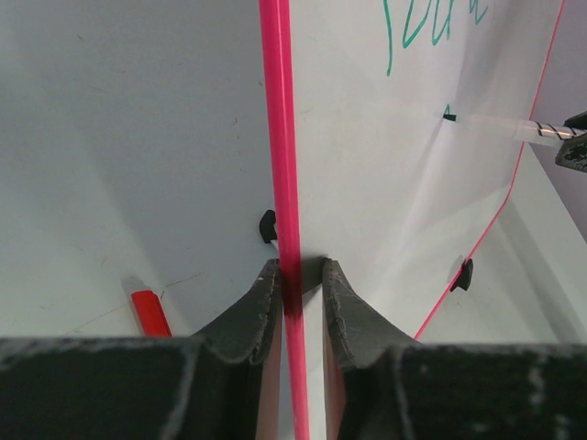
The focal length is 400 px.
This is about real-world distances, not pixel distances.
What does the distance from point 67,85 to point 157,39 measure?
9.0 centimetres

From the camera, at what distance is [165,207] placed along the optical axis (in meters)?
0.267

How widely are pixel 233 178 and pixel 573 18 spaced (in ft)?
2.346

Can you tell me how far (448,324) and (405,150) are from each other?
26.3cm

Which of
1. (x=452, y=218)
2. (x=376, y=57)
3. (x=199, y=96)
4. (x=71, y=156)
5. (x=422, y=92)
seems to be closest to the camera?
(x=376, y=57)

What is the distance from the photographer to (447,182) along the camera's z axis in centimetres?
24.2

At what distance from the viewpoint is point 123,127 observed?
0.273 m

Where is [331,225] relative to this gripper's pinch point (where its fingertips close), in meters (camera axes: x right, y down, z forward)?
(0.009, -0.017, -0.008)

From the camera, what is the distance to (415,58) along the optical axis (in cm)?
15.3

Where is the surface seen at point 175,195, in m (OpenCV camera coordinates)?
(-0.081, -0.017, 0.275)

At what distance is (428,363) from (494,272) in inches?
19.44

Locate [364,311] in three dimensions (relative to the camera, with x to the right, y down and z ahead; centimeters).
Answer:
(1.7, 2.2, 9.4)

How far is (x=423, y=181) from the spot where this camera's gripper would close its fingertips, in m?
0.094

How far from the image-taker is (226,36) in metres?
0.367

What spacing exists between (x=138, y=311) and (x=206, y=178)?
10.9 centimetres

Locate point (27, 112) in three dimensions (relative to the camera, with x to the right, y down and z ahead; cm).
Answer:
(-16.0, -6.5, 24.1)

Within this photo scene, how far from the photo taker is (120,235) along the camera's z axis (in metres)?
0.243

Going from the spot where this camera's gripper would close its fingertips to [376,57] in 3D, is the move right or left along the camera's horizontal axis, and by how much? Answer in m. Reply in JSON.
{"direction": "right", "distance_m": 0.023}

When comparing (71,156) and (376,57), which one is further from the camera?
(71,156)

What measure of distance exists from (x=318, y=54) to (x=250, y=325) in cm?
7.3

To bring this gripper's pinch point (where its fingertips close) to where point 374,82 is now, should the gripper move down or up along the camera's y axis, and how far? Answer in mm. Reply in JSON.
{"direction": "up", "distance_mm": 66}

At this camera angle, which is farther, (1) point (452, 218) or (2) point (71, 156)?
(1) point (452, 218)

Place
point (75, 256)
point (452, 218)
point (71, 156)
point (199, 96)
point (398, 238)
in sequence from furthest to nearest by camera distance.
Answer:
point (199, 96), point (452, 218), point (71, 156), point (75, 256), point (398, 238)

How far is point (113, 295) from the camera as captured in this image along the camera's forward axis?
22.8 cm

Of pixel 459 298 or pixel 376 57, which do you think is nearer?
pixel 376 57

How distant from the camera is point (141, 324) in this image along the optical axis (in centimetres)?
22.8

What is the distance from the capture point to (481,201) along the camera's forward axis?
0.345m
